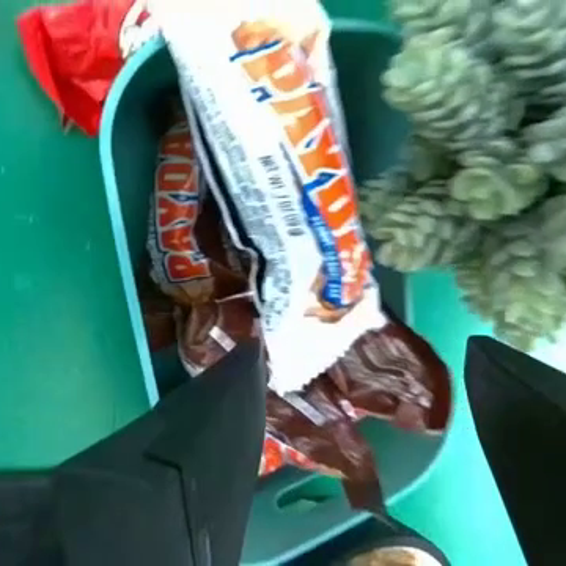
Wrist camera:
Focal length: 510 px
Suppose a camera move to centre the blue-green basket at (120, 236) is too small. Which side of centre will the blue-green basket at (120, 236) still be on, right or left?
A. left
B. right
A
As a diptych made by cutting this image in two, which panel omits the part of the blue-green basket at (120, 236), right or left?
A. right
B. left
A
